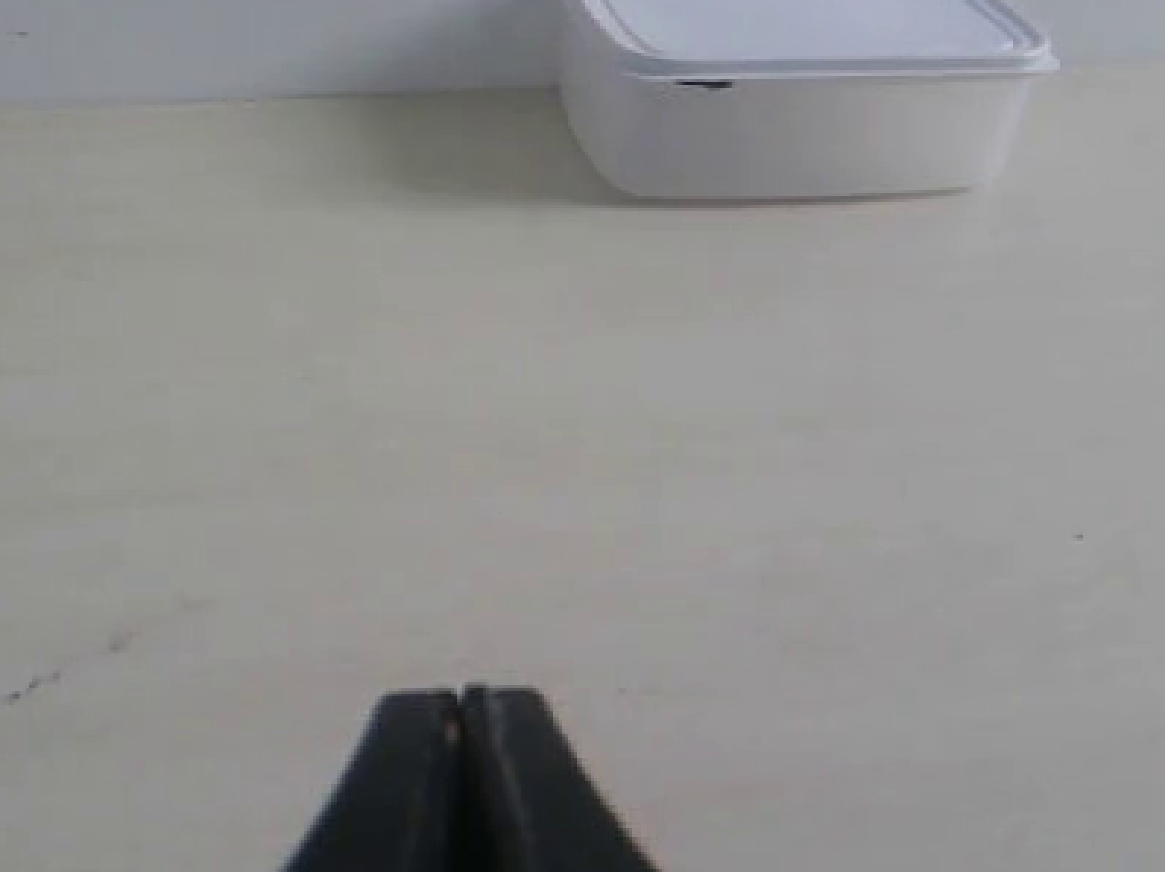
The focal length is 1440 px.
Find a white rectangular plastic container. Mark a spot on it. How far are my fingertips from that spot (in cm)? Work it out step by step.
Where the fingertips would meet: at (465, 796), depth ≈ 12.0 cm
White rectangular plastic container: at (791, 74), depth ≈ 55.1 cm
Ahead = object depth - fingertip depth = 55.1 - 12.0 = 43.1 cm
Right of the fingertips ≈ 13.0 cm
Down from the fingertips ≈ -16.1 cm
Distance = sqrt(ahead^2 + right^2 + down^2) = sqrt(43.1^2 + 13.0^2 + (-16.1)^2) = 47.8 cm
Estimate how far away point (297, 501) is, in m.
0.421
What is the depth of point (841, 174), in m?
0.586
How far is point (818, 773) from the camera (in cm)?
34.6
